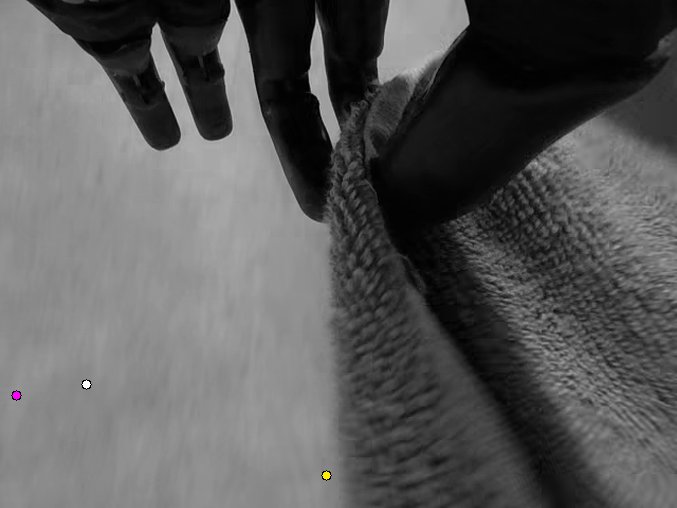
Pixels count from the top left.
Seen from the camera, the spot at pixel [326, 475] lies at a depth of five hundred fifty-five millimetres.
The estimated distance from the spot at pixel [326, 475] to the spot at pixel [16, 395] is four hundred eleven millimetres.
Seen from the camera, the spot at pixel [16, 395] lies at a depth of five hundred twenty-three millimetres.
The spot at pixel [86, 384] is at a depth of five hundred thirty-eight millimetres.
